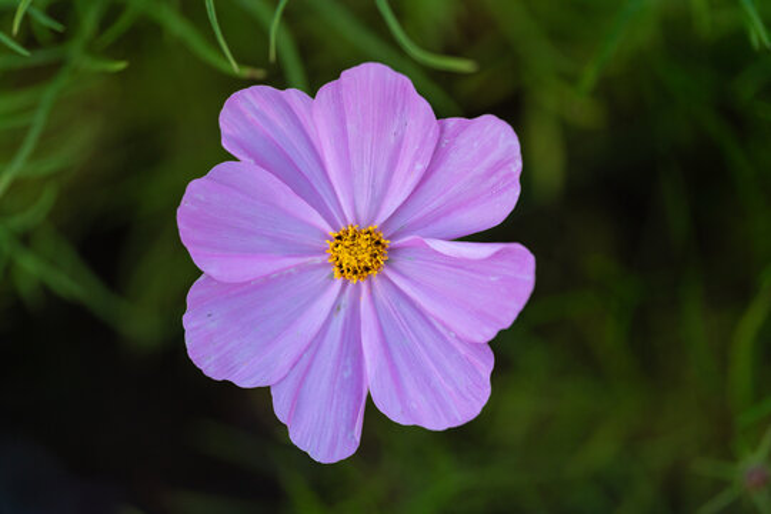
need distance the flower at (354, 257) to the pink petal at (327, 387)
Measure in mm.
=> 26
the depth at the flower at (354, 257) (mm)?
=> 216
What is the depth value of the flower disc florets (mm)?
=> 216
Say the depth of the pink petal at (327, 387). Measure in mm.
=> 214
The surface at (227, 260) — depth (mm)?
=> 206
